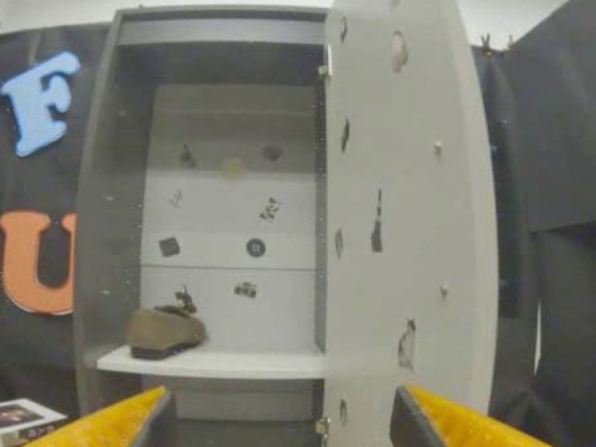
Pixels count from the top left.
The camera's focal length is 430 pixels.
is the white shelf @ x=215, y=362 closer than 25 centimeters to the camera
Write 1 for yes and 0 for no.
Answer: 0
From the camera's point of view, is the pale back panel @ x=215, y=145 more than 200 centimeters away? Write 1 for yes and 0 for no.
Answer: 0
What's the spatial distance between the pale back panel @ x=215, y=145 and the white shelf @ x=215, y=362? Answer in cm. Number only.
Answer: 48.1
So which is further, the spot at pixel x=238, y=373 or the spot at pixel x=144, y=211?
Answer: spot at pixel x=144, y=211
